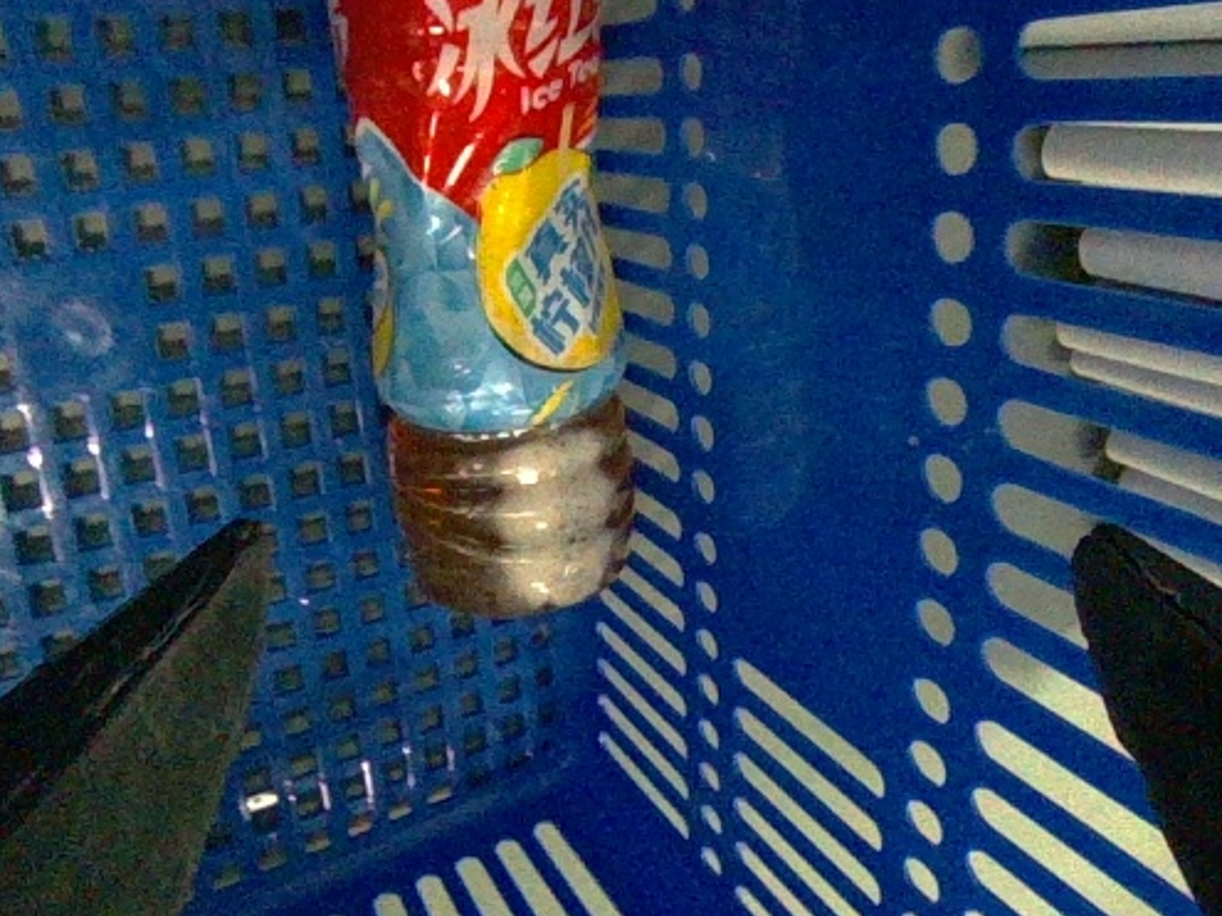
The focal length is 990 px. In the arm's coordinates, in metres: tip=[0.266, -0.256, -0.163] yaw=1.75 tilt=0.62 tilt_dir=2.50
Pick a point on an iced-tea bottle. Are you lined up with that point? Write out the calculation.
Iced-tea bottle: at (487, 201)
Spot straight below the gripper: (285, 346)
Offset right in the image ≈ 0.031 m
Offset up in the image ≈ 0.039 m
Image right, in the arm's axes = (cos(yaw), sin(yaw)) = (cos(1.75), sin(1.75)) = (-0.178, 0.984)
Image up, in the arm's axes = (-sin(yaw), cos(yaw)) = (-0.984, -0.178)
Move = offset right × image right + offset up × image up = 0.031 × (-0.178, 0.984) + 0.039 × (-0.984, -0.178) = (-0.044, 0.024) m
New position = tip + move = (0.266, -0.256) + (-0.044, 0.024) = (0.222, -0.232) m
Distance to move = √((-0.044)² + 0.024²) = 0.050 m
Lined up (within 0.02 m)? 0.050 ≥ 0.02, so no
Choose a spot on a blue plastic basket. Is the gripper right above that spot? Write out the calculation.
Blue plastic basket: at (16, 107)
Spot straight below the gripper: (285, 346)
Offset right in the image ≈ -0.061 m
Offset up in the image ≈ 0.059 m
Image right, in the arm's axes = (cos(yaw), sin(yaw)) = (cos(1.75), sin(1.75)) = (-0.178, 0.984)
Image up, in the arm's axes = (-sin(yaw), cos(yaw)) = (-0.984, -0.178)
Move = offset right × image right + offset up × image up = -0.061 × (-0.178, 0.984) + 0.059 × (-0.984, -0.178) = (-0.047, -0.071) m
New position = tip + move = (0.266, -0.256) + (-0.047, -0.071) = (0.219, -0.327) m
Distance to move = √((-0.047)² + (-0.071)²) = 0.085 m
Lined up (within 0.02 m)? 0.085 ≥ 0.02, so no
